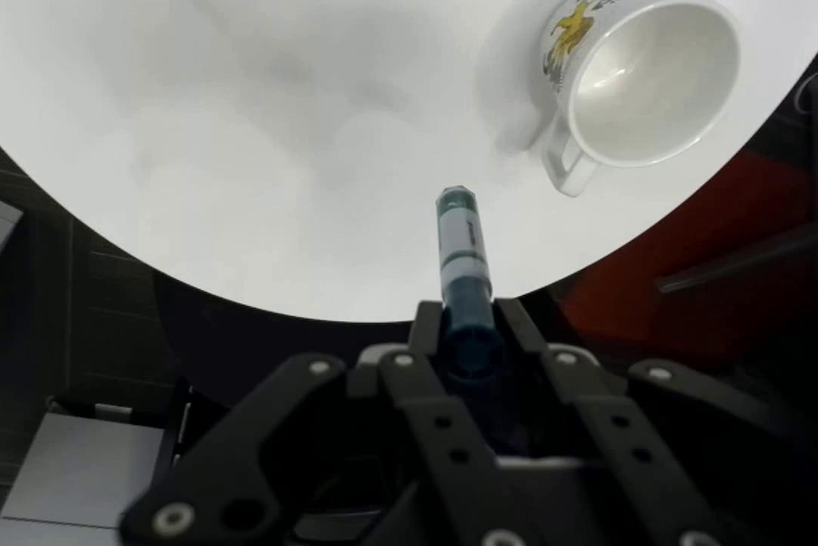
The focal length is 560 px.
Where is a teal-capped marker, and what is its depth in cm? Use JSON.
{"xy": [473, 340], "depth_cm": 14.3}
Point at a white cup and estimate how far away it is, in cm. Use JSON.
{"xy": [641, 55], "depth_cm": 35.9}
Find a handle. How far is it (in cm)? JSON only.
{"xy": [570, 179], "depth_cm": 34.7}
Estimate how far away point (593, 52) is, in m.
0.286
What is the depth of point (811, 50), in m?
0.386
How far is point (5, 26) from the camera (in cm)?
34.7
